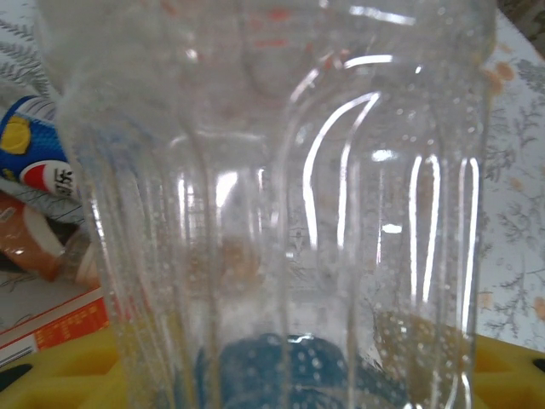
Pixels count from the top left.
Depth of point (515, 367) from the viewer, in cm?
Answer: Close to 7.0 centimetres.
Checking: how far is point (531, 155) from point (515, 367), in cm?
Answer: Straight line: 41.9 centimetres.
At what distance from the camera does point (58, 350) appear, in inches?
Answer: Somewhere near 2.8 inches.
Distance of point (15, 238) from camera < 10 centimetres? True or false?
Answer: False.
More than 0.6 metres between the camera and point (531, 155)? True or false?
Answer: False.
